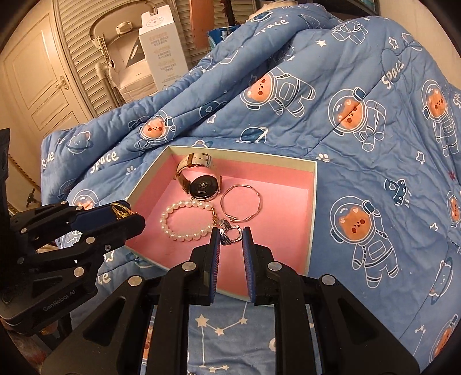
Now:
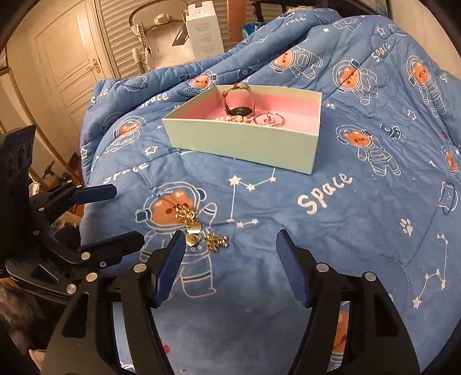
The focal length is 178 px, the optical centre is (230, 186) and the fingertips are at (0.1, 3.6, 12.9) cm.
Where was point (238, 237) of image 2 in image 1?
out of view
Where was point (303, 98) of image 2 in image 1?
[289, 169]
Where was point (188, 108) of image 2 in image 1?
[137, 194]
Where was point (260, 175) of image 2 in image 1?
[229, 315]
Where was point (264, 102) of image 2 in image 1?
[235, 170]
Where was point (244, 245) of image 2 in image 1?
out of view
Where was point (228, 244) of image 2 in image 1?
out of view
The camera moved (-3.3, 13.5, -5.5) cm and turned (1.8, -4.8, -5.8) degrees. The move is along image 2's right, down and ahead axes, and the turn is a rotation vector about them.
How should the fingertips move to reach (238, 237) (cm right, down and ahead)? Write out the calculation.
Match in image 1: out of view, so can't triangulate
Estimated depth ~ 14.0 cm
Right of the camera = (x - centre x) * depth / focal length = (238 - 230) * 14.0 / 178 = 0.6 cm
Down from the camera = (y - centre y) * depth / focal length = (237 - 186) * 14.0 / 178 = 4.0 cm
From the fingertips = (right, down, depth) - fingertips = (0.6, 4.0, 14.0) - (0.1, 3.6, 12.9) = (0.5, 0.4, 1.1) cm
Between the fingers? maybe
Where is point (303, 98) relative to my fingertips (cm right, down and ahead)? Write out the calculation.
Match in image 1: (289, 169)
Lens distortion: too large to triangulate
Estimated depth ~ 24.4 cm
Right of the camera ~ 11.9 cm
Down from the camera ~ -14.1 cm
From the fingertips = (right, down, depth) - fingertips = (11.9, -14.1, 24.4) - (0.1, 3.6, 12.9) = (11.8, -17.7, 11.5) cm
Between the fingers? no
